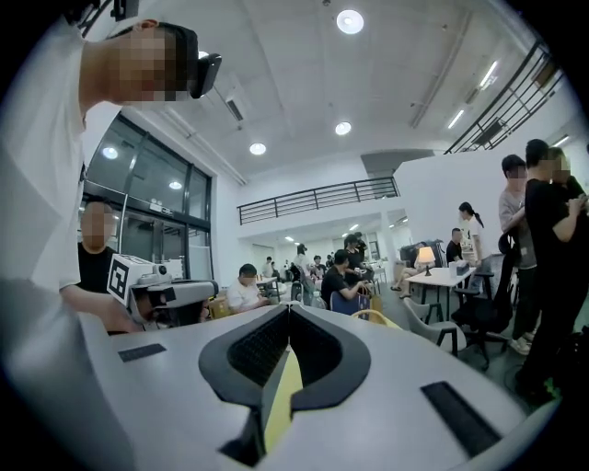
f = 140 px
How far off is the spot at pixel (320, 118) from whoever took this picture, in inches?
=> 140.9 inches.
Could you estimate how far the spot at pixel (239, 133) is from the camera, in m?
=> 3.701 meters.
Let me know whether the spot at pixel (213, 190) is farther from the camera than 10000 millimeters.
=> No.
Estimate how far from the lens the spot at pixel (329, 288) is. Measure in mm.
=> 1591 millimeters.
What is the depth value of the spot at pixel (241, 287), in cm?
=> 170.6 centimeters.
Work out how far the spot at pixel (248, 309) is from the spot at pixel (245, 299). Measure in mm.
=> 135 millimeters.
